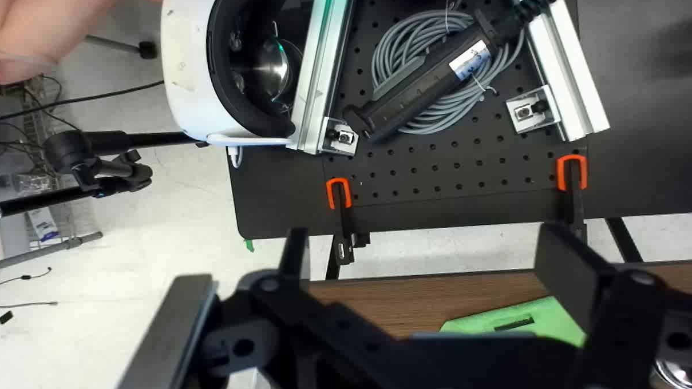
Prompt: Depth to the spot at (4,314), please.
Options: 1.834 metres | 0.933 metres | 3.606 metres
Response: 1.834 metres

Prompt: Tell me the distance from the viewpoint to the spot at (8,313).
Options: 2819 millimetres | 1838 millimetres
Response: 1838 millimetres

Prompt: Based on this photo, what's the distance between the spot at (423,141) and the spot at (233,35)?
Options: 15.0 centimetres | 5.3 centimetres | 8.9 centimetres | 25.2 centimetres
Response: 25.2 centimetres

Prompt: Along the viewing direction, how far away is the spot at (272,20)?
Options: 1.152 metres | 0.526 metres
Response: 0.526 metres

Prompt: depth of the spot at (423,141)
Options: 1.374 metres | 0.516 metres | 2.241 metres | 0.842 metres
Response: 0.516 metres

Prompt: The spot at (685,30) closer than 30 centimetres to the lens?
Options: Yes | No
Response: No

